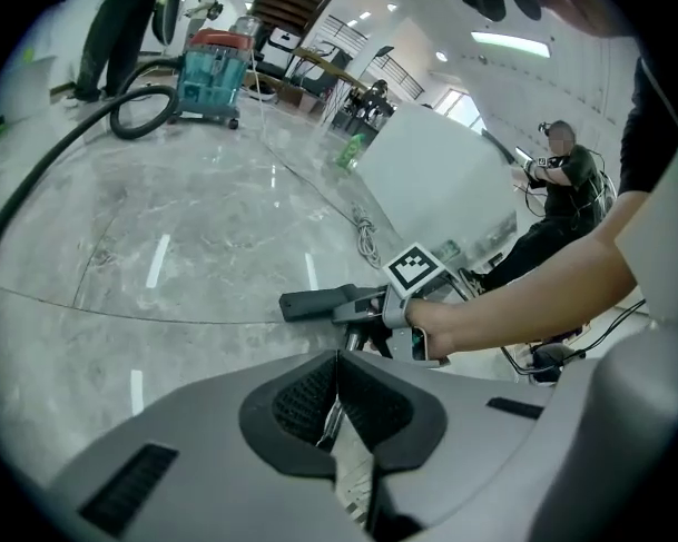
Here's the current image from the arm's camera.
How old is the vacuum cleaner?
Can't tell from the photo.
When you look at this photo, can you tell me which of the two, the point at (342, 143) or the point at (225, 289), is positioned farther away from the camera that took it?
the point at (342, 143)
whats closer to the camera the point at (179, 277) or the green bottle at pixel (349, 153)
the point at (179, 277)
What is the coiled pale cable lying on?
The shiny tiled floor.
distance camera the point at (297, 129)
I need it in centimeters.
approximately 108.0 cm
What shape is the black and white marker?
Square.
